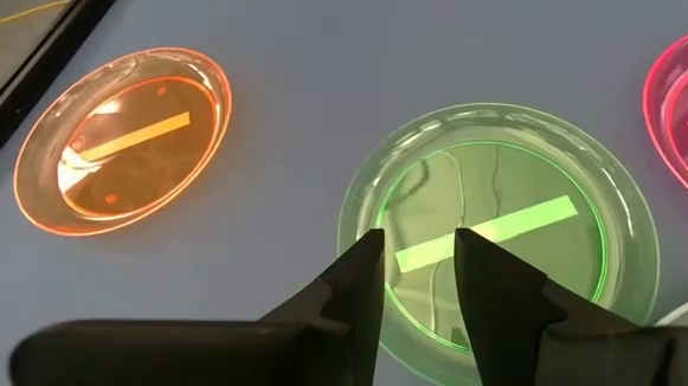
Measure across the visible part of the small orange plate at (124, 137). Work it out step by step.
Actual span ≈ 16.3 cm
Edges: (23, 211), (222, 73)
Span in pixels = √((222 - 23)² + (211 - 73)²) = 242 px
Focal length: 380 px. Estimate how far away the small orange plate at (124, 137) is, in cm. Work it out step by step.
Depth = focal length · actual span / span in pixels = 380 · 16.3 / 242 = 25.6 cm
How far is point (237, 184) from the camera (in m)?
0.253
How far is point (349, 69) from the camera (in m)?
0.289
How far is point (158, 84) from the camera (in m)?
0.301
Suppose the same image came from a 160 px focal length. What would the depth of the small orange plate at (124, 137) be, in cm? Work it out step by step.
Depth = focal length · actual span / span in pixels = 160 · 16.3 / 242 = 10.8 cm
